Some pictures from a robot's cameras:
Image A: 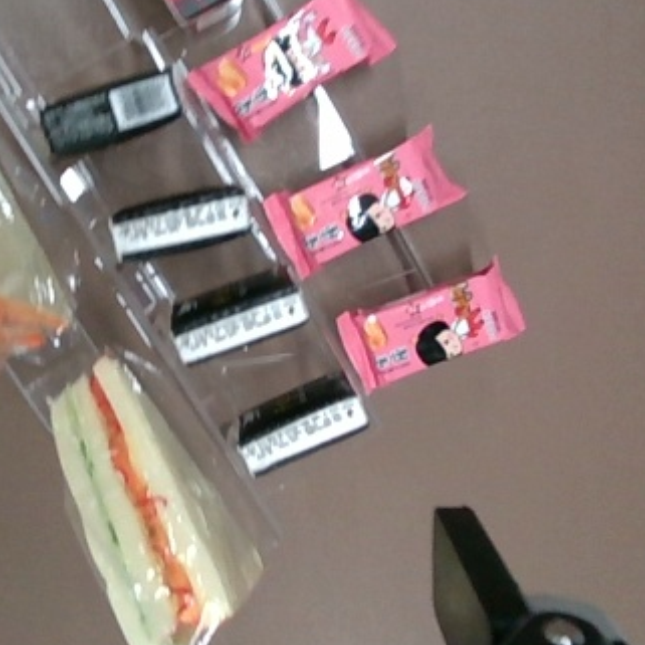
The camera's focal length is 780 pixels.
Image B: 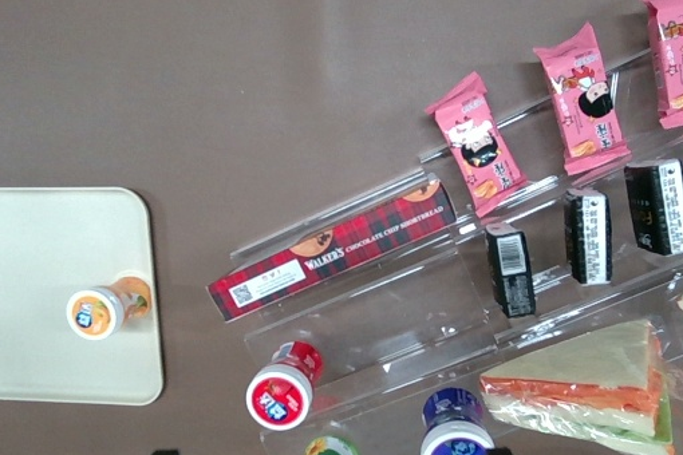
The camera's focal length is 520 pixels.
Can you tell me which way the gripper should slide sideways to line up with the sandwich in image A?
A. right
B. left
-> B. left
